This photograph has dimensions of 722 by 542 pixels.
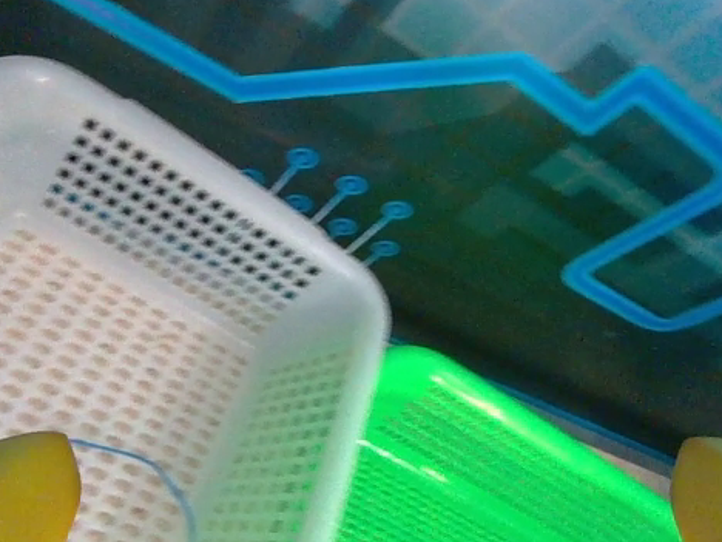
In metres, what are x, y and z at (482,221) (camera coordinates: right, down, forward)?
(0.081, -0.033, 0.402)

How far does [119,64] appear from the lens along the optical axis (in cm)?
32.6

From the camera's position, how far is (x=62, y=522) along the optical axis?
0.305 feet

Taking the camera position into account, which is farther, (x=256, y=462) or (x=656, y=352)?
(x=656, y=352)

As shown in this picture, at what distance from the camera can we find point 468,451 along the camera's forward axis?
45.0cm

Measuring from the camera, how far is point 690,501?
0.297 ft

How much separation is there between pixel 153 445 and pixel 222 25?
0.799 feet

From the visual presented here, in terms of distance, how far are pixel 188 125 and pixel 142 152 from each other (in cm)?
3.2

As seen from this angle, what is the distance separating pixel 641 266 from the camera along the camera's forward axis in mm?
423

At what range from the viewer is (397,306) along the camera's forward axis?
1.641ft

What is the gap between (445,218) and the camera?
40.3 cm

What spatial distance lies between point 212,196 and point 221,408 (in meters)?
0.14

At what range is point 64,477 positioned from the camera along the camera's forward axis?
93 millimetres

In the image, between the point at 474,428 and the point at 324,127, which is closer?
the point at 324,127

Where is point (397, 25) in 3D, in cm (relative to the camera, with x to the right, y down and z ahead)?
(1.8, -12.0, 29.0)

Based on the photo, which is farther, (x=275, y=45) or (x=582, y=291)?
(x=582, y=291)

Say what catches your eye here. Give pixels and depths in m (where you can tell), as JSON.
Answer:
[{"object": "white basket", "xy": [102, 295], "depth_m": 0.383}, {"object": "blue cable", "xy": [187, 514]}]

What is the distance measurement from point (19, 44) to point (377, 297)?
0.822ft
